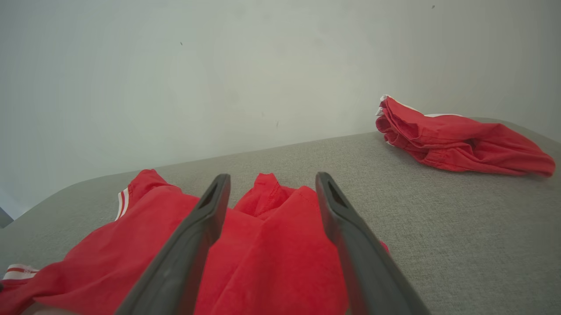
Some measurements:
> From the camera's point of view, how much farther is the spot at pixel (116, 244) than the spot at pixel (351, 224)?
Options: 17 centimetres | 5 centimetres | 8 centimetres | 12 centimetres
12 centimetres
> closest to cam between the spot at pixel (325, 36) and the spot at pixel (350, 220)?
Options: the spot at pixel (325, 36) | the spot at pixel (350, 220)
the spot at pixel (350, 220)
> Could you check which is nearer to the camera, the spot at pixel (434, 154) or the spot at pixel (241, 103)?
Options: the spot at pixel (434, 154) | the spot at pixel (241, 103)
the spot at pixel (434, 154)
> what is distance of the spot at pixel (66, 227) to the camera
Options: 31 centimetres | 56 centimetres
31 centimetres
